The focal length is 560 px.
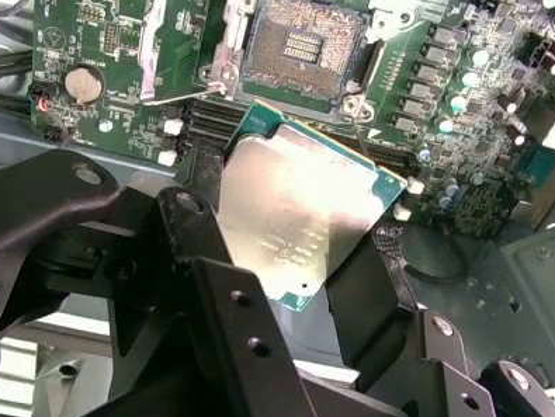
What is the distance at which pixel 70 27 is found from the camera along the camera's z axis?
11.77 inches

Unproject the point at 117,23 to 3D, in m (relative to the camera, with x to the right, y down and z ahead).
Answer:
(-0.086, -0.099, 0.299)

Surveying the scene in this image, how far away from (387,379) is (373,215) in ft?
0.156

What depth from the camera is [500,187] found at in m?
0.356

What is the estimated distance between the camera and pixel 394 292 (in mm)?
131

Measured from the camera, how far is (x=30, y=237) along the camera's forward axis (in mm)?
84

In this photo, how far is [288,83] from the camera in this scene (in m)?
0.315

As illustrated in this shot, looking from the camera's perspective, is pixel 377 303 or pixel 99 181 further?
pixel 377 303

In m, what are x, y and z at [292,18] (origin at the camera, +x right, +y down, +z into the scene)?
(0.008, -0.098, 0.296)

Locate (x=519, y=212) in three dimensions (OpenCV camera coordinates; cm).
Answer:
(14.3, 0.3, 33.8)

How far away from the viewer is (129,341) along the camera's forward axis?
0.102m

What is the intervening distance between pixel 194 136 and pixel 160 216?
23.0cm

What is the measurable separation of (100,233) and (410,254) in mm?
268

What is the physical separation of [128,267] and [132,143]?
0.242 meters

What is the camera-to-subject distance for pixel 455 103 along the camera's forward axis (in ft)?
1.042

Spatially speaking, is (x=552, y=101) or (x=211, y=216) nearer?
(x=211, y=216)

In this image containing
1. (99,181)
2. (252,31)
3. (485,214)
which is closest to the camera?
(99,181)

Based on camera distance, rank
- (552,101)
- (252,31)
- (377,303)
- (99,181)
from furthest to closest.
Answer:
(552,101)
(252,31)
(377,303)
(99,181)

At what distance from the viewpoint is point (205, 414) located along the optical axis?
0.238ft

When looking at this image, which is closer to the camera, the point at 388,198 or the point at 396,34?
the point at 388,198

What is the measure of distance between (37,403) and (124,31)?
0.304 m

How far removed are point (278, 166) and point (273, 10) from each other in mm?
179

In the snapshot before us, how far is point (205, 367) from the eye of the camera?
77mm
